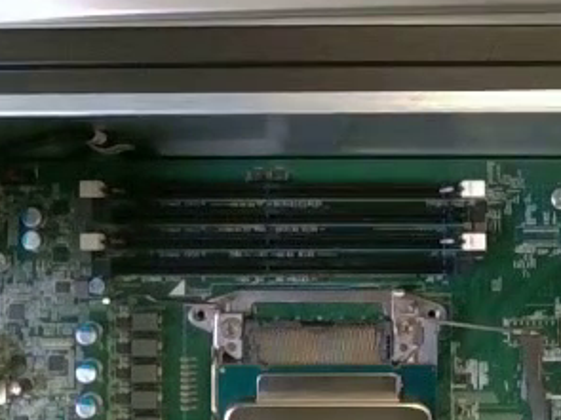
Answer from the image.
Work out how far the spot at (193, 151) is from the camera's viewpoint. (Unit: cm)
Around 30.8 cm

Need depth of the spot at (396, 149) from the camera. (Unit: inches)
Around 11.8 in

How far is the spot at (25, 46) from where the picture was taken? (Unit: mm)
Around 156 mm

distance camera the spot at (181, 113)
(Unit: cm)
Around 15.6 cm

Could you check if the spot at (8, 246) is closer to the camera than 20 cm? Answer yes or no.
No

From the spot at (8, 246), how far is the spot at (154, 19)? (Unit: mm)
Around 118 mm

